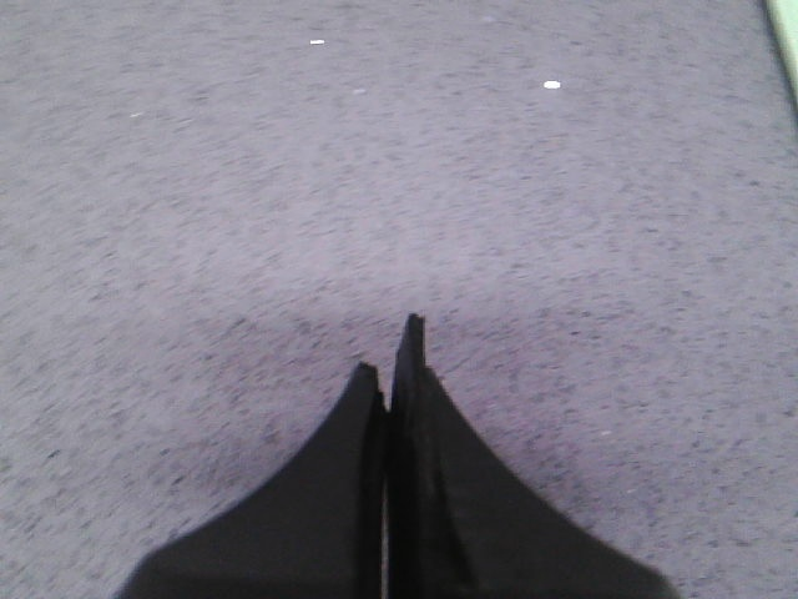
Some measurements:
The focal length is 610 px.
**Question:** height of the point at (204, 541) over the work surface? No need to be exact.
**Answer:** 20 centimeters.

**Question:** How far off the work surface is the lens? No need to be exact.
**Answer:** 27 centimeters.

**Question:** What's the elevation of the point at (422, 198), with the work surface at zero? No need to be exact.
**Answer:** 0 centimeters.

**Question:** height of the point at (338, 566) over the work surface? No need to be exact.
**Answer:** 21 centimeters.

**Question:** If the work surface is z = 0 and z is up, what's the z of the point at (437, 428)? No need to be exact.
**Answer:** 17 centimeters.

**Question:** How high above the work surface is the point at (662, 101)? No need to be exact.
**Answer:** 0 centimeters.

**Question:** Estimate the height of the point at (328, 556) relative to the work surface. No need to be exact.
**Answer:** 20 centimeters.

